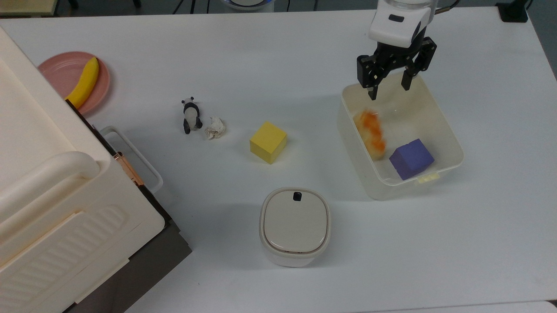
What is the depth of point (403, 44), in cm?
56.7
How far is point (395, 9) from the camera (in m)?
0.571
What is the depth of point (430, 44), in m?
0.687
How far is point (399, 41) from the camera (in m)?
0.565
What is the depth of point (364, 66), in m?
0.674
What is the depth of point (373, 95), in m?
0.750
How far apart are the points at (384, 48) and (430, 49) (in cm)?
9.9
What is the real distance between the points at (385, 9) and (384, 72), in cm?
14.0
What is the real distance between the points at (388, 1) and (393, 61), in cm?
12.0
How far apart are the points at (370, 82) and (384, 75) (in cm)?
3.0
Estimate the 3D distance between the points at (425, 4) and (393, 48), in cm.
8.9
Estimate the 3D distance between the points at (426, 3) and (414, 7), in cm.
1.7
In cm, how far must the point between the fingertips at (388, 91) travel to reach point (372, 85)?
6.3
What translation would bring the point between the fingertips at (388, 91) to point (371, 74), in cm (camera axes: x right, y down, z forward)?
-4.3, -2.5, -4.2
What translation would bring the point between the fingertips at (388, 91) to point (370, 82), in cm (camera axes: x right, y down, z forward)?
-4.5, -0.8, -4.6
